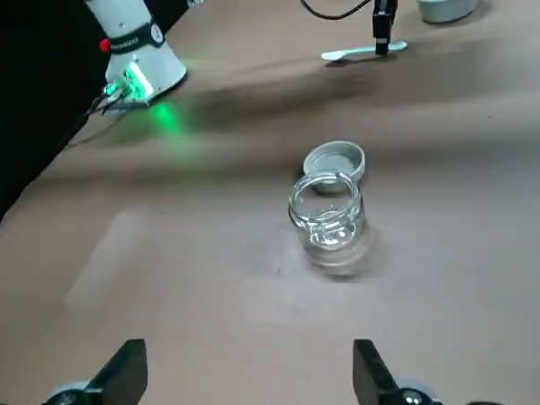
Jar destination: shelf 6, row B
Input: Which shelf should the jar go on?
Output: shelf 6
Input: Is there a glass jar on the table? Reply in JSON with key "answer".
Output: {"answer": "yes"}
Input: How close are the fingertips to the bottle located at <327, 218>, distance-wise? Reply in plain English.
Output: My estimate: 25.4 cm.
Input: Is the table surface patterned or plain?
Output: plain
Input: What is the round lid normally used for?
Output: closing a jar
